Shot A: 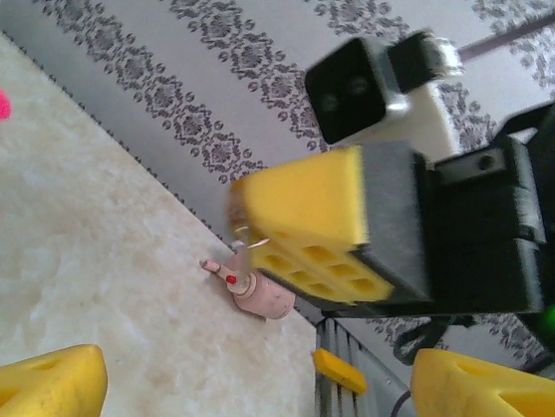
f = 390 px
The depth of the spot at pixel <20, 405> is 0.060 m.
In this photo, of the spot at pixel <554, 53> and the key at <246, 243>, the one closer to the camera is the key at <246, 243>.
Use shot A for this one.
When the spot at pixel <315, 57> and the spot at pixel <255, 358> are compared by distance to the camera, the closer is the spot at pixel <255, 358>.
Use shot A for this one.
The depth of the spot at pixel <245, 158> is 0.597 m.
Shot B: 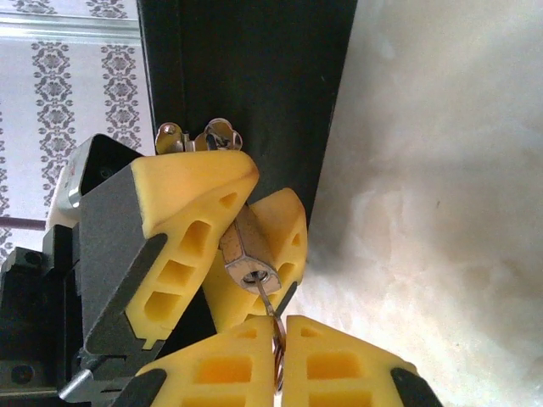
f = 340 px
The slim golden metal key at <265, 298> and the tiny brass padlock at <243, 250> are 0.021 m apart.
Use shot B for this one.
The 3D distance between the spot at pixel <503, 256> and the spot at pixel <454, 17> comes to 0.063 m.
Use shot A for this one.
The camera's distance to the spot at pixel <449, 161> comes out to 0.167 m.
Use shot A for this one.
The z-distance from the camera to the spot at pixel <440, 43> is 0.183 m.
